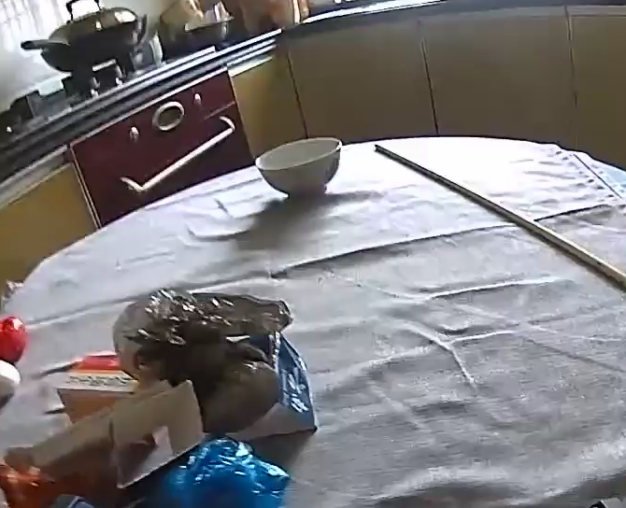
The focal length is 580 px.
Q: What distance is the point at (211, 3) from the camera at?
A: 2.2 meters.
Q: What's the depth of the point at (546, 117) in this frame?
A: 1.5 meters.
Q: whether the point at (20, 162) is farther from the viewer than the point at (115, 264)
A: Yep.
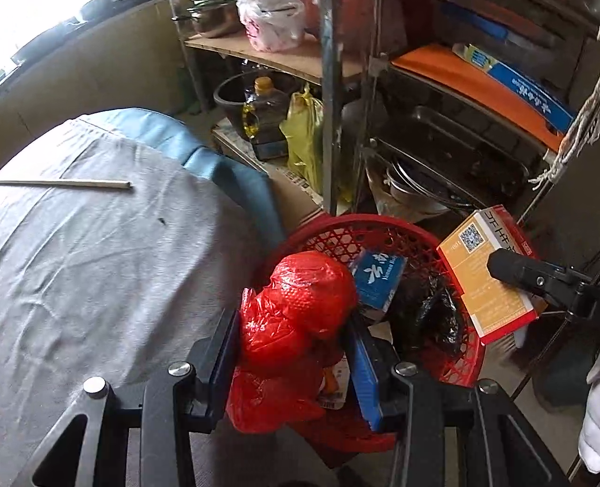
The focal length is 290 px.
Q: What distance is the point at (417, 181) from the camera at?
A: 0.5 meters.
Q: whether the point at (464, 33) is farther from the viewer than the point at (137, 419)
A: Yep.
